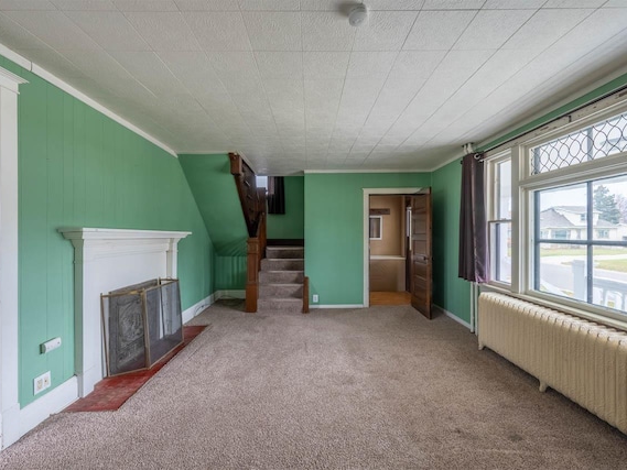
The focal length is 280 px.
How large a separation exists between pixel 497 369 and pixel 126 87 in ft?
12.8

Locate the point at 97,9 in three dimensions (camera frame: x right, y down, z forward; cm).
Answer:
(-103, -107, 130)

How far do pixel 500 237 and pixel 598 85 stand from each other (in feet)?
5.53

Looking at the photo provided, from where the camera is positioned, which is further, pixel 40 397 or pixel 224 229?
pixel 224 229

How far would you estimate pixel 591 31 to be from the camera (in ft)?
4.85

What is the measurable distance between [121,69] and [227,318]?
3.27 metres

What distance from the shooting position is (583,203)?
222 cm

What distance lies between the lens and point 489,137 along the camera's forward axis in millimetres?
3118

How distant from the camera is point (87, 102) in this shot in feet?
7.19

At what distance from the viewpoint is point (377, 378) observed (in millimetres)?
2412

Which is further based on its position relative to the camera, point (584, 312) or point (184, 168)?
point (184, 168)

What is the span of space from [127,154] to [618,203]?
13.5 feet

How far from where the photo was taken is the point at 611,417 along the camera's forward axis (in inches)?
66.4

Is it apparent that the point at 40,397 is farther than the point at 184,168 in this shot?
No

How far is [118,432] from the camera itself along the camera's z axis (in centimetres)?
175

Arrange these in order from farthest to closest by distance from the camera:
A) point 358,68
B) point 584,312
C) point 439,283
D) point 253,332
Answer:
point 439,283, point 253,332, point 584,312, point 358,68

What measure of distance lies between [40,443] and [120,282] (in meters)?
1.24

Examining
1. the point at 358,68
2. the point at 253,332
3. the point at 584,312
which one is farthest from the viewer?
the point at 253,332

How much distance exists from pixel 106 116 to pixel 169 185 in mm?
1191

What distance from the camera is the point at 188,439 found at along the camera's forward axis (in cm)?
168

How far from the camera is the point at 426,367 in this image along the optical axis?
8.57 ft

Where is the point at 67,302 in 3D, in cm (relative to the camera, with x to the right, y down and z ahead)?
(-183, 50, 203)

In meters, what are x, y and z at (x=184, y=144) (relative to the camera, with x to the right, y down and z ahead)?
(-1.59, -1.11, 3.38)
